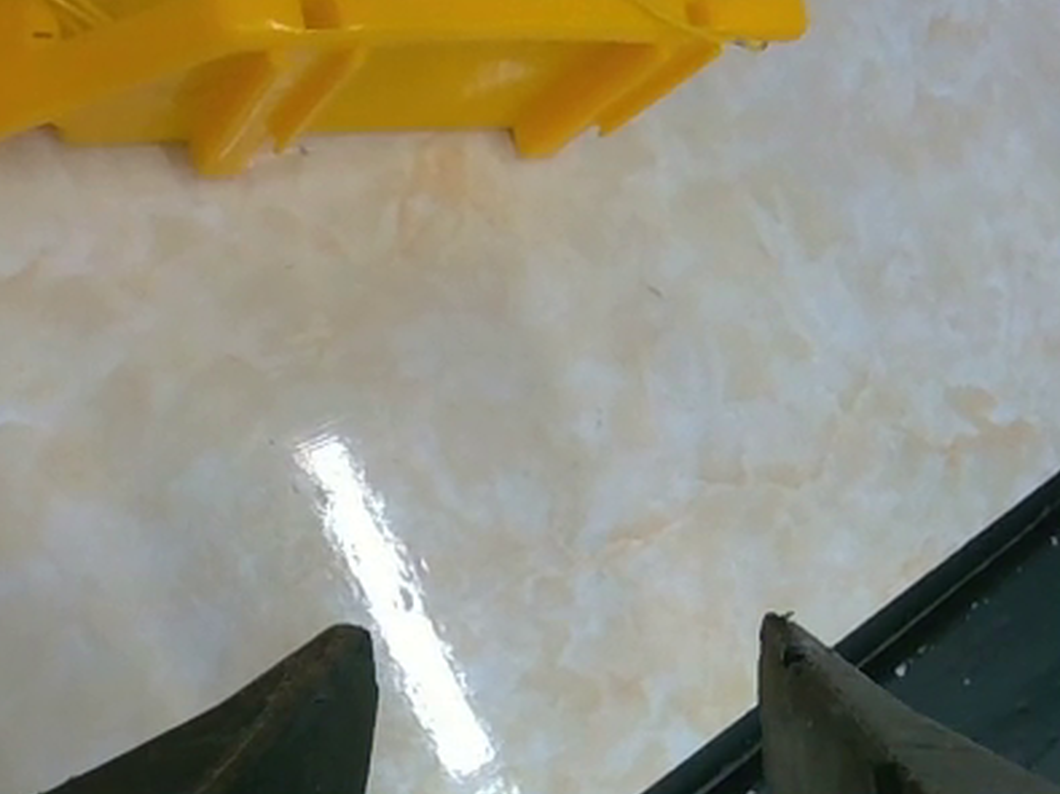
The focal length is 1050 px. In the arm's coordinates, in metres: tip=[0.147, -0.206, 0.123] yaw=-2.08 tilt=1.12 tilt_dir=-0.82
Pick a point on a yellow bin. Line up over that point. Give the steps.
Yellow bin: pixel (229, 14)
Spot straight below the gripper: (308, 663)
Offset right in the image ≈ -0.045 m
Offset up in the image ≈ 0.105 m
Image right, in the arm's axes = (cos(yaw), sin(yaw)) = (cos(-2.08), sin(-2.08)) = (-0.487, -0.873)
Image up, in the arm's axes = (-sin(yaw), cos(yaw)) = (0.873, -0.487)
Move = offset right * image right + offset up * image up = -0.045 * (-0.487, -0.873) + 0.105 * (0.873, -0.487) = (0.114, -0.012) m
New position = tip + move = (0.147, -0.206) + (0.114, -0.012) = (0.261, -0.218) m
Length of the move = sqrt(0.114^2 + (-0.012)^2) = 0.115 m
Lined up before the move (within 0.02 m)? 0.115 >= 0.02, so no
